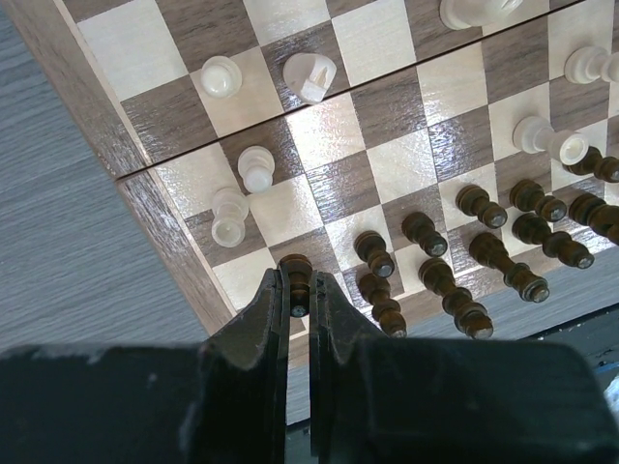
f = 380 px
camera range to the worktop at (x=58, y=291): 21 centimeters
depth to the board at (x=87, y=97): 15 centimeters
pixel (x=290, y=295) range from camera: 12 centimeters
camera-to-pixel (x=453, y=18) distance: 15 centimeters
